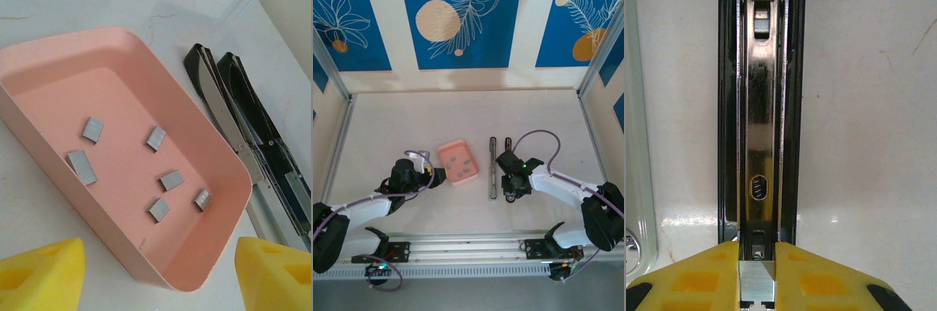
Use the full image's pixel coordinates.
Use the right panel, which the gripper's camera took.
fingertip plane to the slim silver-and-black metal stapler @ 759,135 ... 2.1 centimeters
